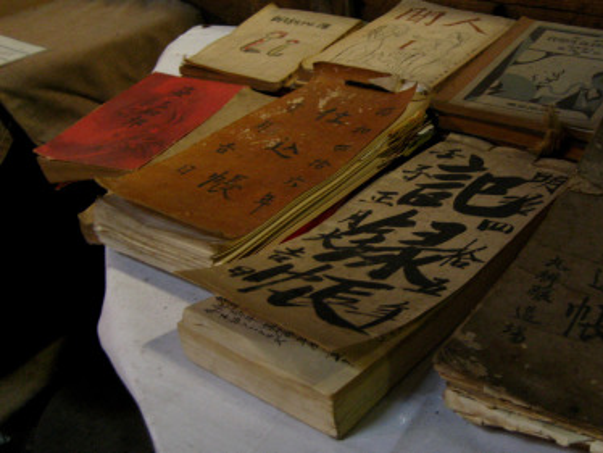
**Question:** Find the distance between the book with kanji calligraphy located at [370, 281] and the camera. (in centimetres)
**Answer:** 58.2

